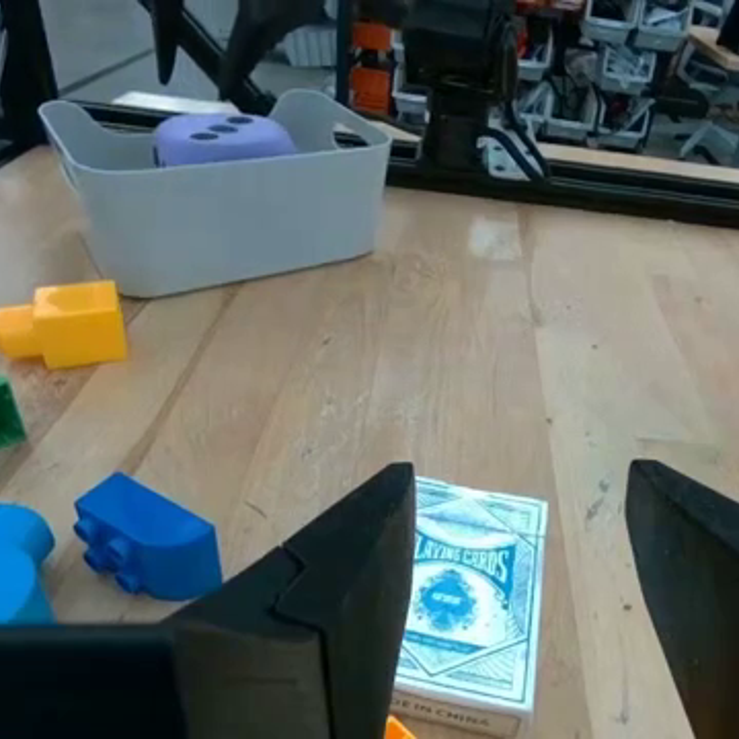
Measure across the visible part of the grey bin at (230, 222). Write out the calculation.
Real size ≈ 17.7 cm
Opposite edges: (80, 200), (382, 187)
Size in pixels = √((382 − 80)² + (200 − 187)²) = 302 px
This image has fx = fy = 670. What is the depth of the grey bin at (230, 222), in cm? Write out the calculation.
Distance = focal length × real size / size in pixels = 670 × 17.7 / 302 = 39.3 cm
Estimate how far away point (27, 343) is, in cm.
32.6
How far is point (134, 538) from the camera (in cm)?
22.2
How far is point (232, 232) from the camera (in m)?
0.399
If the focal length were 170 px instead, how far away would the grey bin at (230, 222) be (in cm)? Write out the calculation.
Distance = focal length × real size / size in pixels = 170 × 17.7 / 302 = 10.0 cm
